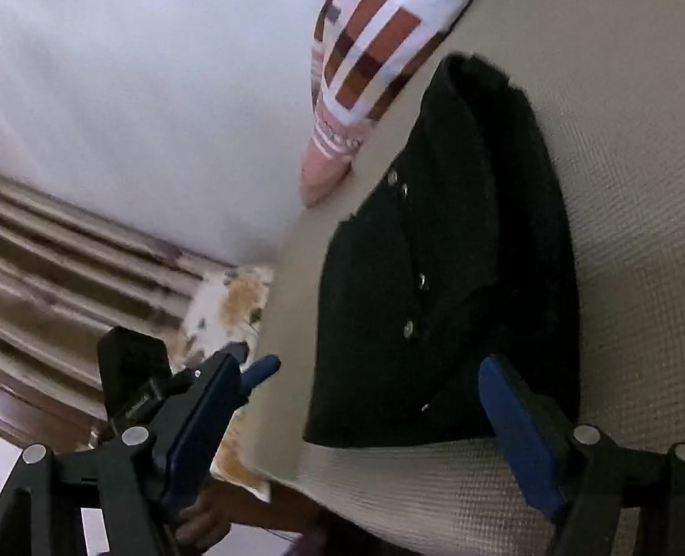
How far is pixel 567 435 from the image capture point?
7.2 centimetres

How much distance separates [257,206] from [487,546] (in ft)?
3.58

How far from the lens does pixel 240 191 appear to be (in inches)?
41.96

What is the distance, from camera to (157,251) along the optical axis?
1315 millimetres

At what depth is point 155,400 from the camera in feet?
0.77

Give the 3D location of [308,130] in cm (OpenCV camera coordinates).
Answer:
(-7.9, -33.6, 82.8)

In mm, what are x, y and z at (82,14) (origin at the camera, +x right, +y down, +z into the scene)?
(-583, -562, 544)

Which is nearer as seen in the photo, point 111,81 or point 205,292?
point 111,81

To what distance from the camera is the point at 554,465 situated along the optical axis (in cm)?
6.5

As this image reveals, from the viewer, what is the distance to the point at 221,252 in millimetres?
1404

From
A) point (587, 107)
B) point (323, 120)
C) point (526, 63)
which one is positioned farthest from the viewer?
point (323, 120)

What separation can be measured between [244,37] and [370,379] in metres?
0.69

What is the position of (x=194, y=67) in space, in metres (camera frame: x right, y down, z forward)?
(-0.325, -0.448, 0.692)

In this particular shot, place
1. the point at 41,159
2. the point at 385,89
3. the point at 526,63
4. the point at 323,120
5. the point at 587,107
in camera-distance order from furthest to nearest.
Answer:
the point at 41,159
the point at 323,120
the point at 385,89
the point at 526,63
the point at 587,107

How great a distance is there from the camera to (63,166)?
1032 mm

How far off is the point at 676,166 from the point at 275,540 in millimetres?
1675

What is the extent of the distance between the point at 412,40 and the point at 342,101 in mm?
137

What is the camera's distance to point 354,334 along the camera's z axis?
272 mm

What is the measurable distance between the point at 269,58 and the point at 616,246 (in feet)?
2.39

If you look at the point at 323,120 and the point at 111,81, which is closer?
the point at 323,120

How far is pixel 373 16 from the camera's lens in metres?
0.40

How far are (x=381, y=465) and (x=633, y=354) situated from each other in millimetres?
194

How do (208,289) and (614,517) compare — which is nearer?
(614,517)
